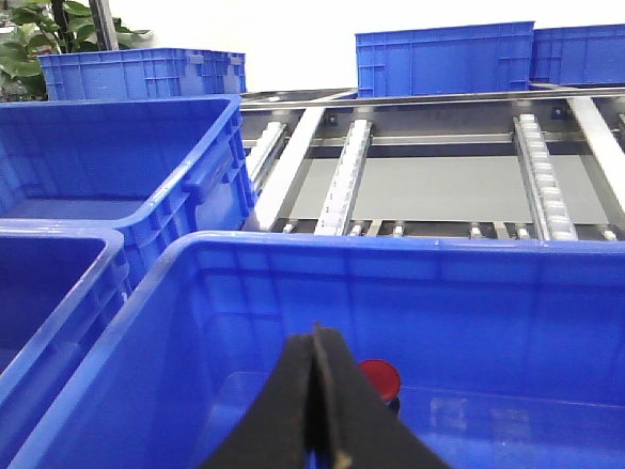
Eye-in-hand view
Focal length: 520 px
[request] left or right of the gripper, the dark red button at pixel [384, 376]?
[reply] right
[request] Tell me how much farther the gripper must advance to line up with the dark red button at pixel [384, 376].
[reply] 0.238 metres
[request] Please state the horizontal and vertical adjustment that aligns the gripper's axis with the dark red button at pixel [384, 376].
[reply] 0.056 metres to the right, then 0.175 metres down
